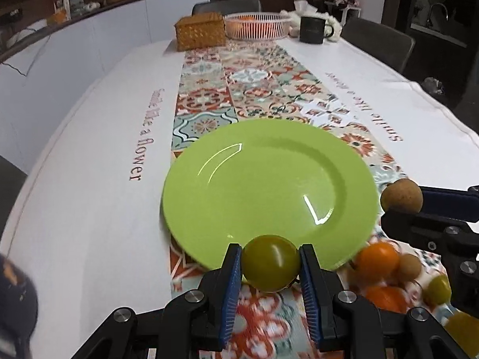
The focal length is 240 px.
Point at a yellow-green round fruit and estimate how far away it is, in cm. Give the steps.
Location: (270, 261)
Edge pixels: (270, 234), (270, 292)
Apparent size = 292 − 234 = 58 px
Real size ≈ 2.8 cm
Depth = focal length × real size / apparent size = 240 × 2.8 / 58 = 11.6 cm
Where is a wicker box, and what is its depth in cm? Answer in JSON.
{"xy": [199, 30], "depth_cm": 61.5}
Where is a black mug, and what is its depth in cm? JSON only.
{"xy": [313, 28], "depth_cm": 67.2}
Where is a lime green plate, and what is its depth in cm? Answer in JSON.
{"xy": [269, 190], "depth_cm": 25.5}
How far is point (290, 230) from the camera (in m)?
0.222
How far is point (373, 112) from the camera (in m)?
0.395
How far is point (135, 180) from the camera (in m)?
0.267
